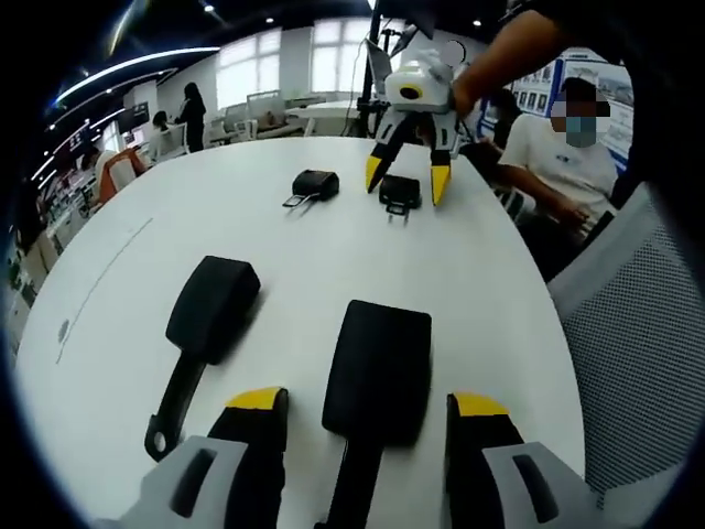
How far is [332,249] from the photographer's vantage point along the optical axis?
0.713ft

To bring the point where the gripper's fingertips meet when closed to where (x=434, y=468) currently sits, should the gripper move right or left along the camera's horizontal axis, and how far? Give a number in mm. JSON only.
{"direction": "right", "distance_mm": 37}

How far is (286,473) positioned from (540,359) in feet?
0.65

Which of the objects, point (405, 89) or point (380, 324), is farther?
point (405, 89)

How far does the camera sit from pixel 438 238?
0.24m

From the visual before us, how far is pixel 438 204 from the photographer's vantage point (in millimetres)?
300

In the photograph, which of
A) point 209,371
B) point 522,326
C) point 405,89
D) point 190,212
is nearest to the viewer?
point 209,371

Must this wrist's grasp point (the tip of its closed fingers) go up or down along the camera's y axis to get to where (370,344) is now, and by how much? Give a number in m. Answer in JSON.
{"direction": "up", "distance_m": 0.027}

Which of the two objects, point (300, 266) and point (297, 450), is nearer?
point (297, 450)

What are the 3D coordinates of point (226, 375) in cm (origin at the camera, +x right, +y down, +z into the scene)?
(-9.0, 5.9, 12.7)

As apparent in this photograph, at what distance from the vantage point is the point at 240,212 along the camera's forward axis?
0.869 feet

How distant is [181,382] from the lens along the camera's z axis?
112mm

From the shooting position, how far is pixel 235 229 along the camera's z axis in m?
0.24

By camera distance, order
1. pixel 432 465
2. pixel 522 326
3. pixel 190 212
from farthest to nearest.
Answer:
pixel 190 212 > pixel 522 326 > pixel 432 465

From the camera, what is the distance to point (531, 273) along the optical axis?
0.21 m

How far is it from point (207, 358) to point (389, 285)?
147 mm

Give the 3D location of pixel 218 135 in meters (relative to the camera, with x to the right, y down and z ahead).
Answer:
(-2.220, -2.319, 2.529)

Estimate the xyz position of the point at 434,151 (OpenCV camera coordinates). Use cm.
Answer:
(9.0, -16.9, 25.0)

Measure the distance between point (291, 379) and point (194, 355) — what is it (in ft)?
0.22

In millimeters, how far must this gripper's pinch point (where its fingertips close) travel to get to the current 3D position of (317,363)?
42

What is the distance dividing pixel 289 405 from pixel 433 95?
329 millimetres

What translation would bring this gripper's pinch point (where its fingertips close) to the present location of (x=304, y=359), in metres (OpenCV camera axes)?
(-0.041, -0.011, 0.026)

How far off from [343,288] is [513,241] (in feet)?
0.76

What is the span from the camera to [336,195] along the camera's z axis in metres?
0.30

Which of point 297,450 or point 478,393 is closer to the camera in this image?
point 297,450

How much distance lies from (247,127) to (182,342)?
9.007ft

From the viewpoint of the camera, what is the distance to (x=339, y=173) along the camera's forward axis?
1.171 feet
